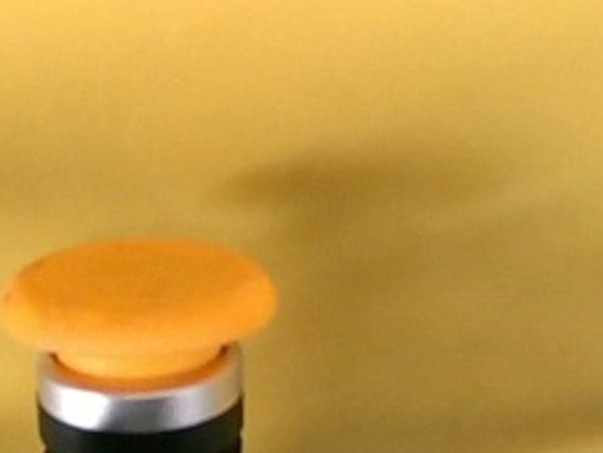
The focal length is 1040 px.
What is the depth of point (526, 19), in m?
0.162
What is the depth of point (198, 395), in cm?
13.6
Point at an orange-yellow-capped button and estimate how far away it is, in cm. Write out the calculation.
Location: (145, 310)
Edge pixels: (1, 310), (273, 310)
Size in pixels = 273 − 1 = 272 px
Physical size ≈ 3.6 cm
Distance = focal length × physical size ÷ size in pixels = 1040 × 3.6 ÷ 272 = 13.8 cm
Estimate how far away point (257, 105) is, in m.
0.173
